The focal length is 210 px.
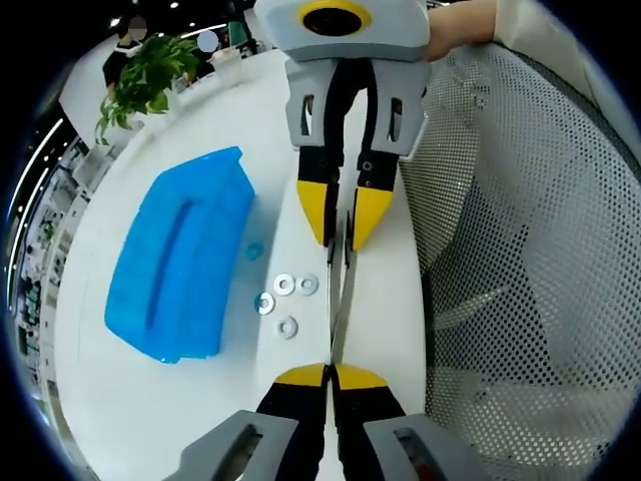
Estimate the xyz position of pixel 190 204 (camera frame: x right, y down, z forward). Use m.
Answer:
(-0.163, -0.065, 0.198)

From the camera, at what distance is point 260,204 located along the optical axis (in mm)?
183

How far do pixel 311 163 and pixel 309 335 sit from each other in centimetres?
10.9

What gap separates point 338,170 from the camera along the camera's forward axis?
129mm

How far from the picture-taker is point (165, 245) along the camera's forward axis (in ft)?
0.57

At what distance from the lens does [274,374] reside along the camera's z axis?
12.3cm

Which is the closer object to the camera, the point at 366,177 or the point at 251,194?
the point at 366,177

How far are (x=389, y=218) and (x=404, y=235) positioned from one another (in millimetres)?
19

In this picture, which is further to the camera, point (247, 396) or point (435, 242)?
point (435, 242)

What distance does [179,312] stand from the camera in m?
0.10

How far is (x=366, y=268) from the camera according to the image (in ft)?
0.48

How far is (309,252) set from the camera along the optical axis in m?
0.16

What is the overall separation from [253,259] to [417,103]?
0.16 meters

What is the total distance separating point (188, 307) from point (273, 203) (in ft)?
0.38

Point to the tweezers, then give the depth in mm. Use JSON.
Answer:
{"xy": [338, 291], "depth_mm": 142}

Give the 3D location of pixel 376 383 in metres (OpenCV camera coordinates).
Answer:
(0.019, 0.053, 0.079)

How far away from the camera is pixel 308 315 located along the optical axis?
0.14 metres

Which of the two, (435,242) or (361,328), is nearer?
(361,328)
